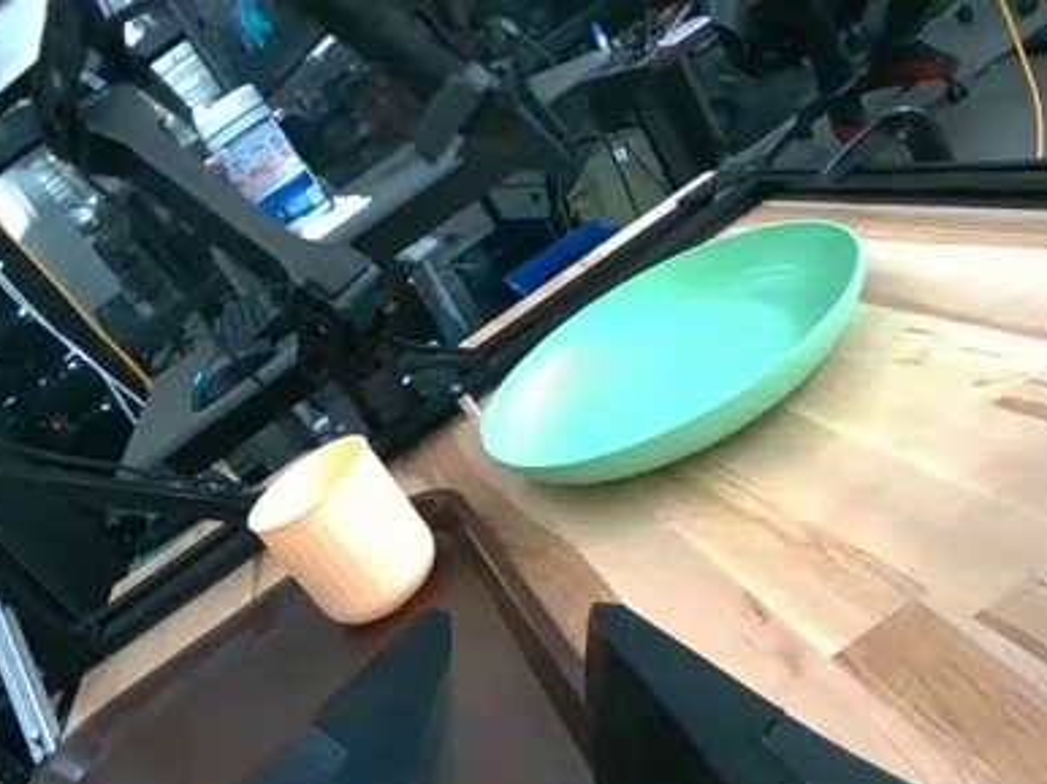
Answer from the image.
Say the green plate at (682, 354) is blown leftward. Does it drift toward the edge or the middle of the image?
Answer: The middle
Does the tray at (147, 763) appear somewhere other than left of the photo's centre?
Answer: No
